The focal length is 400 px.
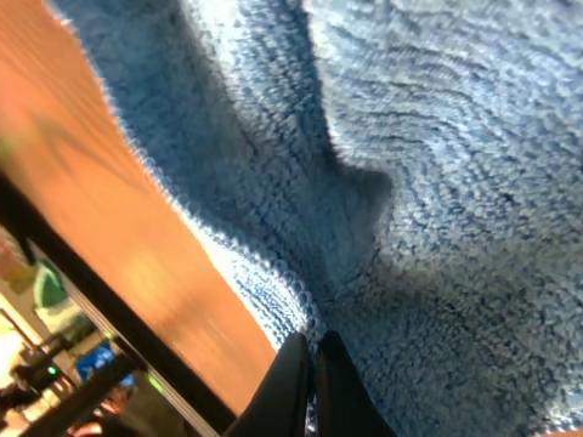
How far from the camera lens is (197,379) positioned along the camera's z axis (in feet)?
1.134

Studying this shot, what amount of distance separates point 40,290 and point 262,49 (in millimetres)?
412

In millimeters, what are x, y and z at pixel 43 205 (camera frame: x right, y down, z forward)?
(-217, -11, 354)

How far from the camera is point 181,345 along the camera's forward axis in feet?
1.051

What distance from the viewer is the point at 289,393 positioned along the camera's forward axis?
0.063 meters

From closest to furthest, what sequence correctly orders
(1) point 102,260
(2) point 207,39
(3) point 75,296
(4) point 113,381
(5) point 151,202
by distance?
(2) point 207,39, (5) point 151,202, (1) point 102,260, (4) point 113,381, (3) point 75,296

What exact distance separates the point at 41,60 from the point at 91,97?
39 mm

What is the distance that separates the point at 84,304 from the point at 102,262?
0.078 m

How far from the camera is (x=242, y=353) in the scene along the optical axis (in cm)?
24.2

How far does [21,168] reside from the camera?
0.330 metres

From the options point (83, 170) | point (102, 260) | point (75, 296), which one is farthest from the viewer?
point (75, 296)

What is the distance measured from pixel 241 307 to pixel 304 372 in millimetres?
136

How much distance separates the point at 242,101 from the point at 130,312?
0.986 ft

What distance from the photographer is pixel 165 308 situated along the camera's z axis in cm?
29.2

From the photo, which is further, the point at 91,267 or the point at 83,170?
the point at 91,267

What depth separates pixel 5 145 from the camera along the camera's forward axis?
322mm

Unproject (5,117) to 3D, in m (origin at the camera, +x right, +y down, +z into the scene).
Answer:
(-0.199, -0.071, 0.281)

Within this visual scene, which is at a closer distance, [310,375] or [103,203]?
[310,375]

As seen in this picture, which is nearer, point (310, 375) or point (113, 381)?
point (310, 375)

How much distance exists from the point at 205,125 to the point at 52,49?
104mm

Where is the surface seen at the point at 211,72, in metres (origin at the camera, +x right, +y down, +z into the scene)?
(-0.024, -0.045, 0.121)

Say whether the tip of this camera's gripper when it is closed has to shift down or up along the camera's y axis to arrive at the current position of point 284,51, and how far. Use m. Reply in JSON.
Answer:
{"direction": "up", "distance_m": 0.078}

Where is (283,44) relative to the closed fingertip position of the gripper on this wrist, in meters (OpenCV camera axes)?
(-0.006, -0.080, 0.007)

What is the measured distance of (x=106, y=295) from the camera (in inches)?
14.49

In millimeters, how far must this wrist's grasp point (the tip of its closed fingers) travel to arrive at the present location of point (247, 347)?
147

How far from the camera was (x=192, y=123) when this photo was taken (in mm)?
132
